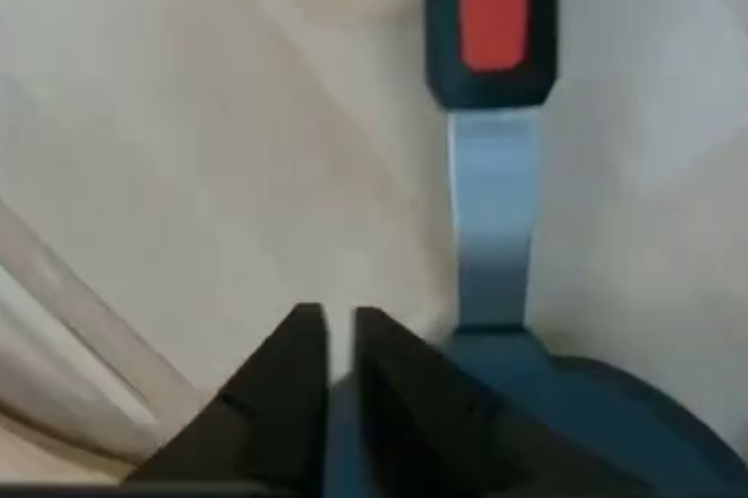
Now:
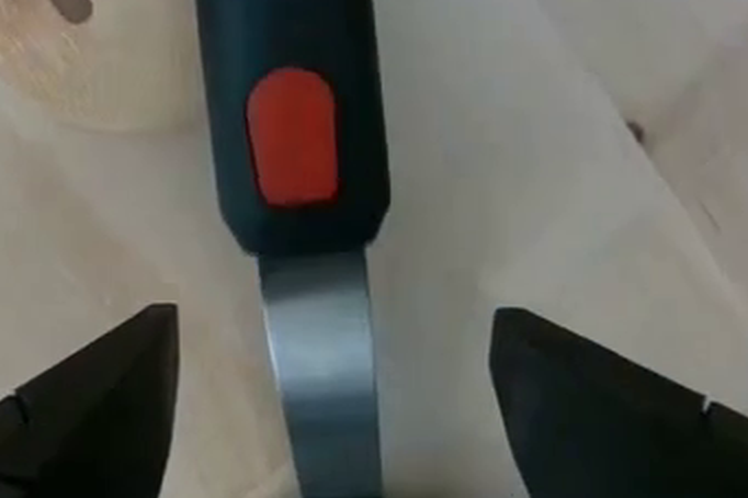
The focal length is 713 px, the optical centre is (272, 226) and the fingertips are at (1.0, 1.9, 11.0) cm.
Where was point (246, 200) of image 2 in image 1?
[449, 66]
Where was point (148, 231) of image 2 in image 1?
[361, 100]
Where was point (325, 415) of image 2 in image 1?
[489, 249]
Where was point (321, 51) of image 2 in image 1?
out of view
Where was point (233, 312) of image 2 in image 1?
[416, 169]
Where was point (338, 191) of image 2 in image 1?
[523, 60]
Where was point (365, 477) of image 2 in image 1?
[512, 308]
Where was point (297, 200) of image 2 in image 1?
[489, 66]
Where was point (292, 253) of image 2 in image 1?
[481, 106]
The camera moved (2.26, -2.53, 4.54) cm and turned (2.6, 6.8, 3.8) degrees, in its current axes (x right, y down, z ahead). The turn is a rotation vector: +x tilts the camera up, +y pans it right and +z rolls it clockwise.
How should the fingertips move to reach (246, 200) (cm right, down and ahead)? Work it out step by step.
In image 1: (449, 66)
Lens distortion: small
Without the rotation = (449, 66) rotated by (-2.6, -6.8, -3.8) degrees = (351, 94)
Shift in y = 94 - 200 = -106 px
Pixels from centre = 94 - 226 = -132 px
Depth = (focal length * move down - pixels from centre * move ahead) / shift = (713 * (-2.53) - (-132) * 4.54) / (-106) = (-1803.89 - (-599.28)) / (-106) = -1204.61 / (-106) = 11.4 cm
Right of the camera = (x - centre x) * depth / focal length = (246 - 272) * 11.4 / 713 = -0.4 cm
Down from the camera = (y - centre y) * depth / focal length = (200 - 226) * 11.4 / 713 = -0.4 cm
From the fingertips = (right, down, depth) - fingertips = (-0.4, -0.4, 11.4) - (1.0, 1.9, 11.0) = (-1.4, -2.3, 0.4) cm
Between the fingers? no
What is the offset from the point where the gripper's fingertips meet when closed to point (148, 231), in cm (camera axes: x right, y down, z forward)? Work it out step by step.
In image 1: (361, 100)
Lens distortion: small
Without the rotation = (361, 100) rotated by (-2.6, -6.8, -3.8) degrees = (268, 131)
Shift in x = 268 - 148 = 120 px
Pixels from centre = 268 - 272 = -4 px
Depth = (focal length * move right - pixels from centre * move ahead) / shift = (713 * 2.26 - (-4) * 4.54) / 120 = (1611.38 - (-18.16)) / 120 = 1629.54 / 120 = 13.6 cm
Right of the camera = (x - centre x) * depth / focal length = (148 - 272) * 13.6 / 713 = -2.4 cm
Down from the camera = (y - centre y) * depth / focal length = (231 - 226) * 13.6 / 713 = 0.1 cm
From the fingertips = (right, down, depth) - fingertips = (-2.4, 0.1, 13.6) - (1.0, 1.9, 11.0) = (-3.4, -1.8, 2.6) cm
Between the fingers? no
